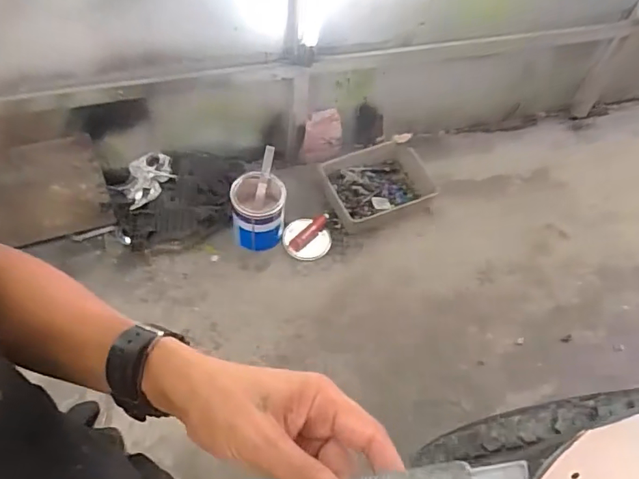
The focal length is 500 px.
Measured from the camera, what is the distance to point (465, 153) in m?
2.176

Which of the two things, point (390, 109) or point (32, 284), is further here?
point (390, 109)

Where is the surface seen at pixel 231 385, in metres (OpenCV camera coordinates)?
(-0.054, 0.089, 0.303)

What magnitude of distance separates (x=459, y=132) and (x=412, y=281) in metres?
0.801

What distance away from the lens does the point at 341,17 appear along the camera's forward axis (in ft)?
5.981

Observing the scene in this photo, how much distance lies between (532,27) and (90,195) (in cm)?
172.6

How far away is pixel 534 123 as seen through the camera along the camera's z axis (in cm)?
235.3

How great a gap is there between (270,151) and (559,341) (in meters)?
1.150

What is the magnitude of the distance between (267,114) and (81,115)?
660mm

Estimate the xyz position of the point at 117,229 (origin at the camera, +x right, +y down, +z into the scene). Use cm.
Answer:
(-72.6, -3.6, 177.3)

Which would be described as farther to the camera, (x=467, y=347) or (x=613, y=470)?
(x=467, y=347)

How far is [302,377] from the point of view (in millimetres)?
313

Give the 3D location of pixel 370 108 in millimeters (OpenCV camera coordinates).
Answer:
(216, -557, 2110)

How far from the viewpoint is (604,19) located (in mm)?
1755

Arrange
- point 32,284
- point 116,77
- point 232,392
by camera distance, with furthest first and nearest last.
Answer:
point 116,77 → point 32,284 → point 232,392

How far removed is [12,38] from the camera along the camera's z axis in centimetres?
141.2

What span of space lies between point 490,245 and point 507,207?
20.5cm

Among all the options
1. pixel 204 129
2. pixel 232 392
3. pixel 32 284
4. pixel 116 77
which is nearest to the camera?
pixel 232 392

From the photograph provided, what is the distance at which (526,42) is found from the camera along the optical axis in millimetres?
1871

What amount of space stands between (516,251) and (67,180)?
1642 mm

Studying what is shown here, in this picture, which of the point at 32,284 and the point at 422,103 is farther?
the point at 422,103

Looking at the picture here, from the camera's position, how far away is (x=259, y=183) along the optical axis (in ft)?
5.843

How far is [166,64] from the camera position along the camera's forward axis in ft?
5.590
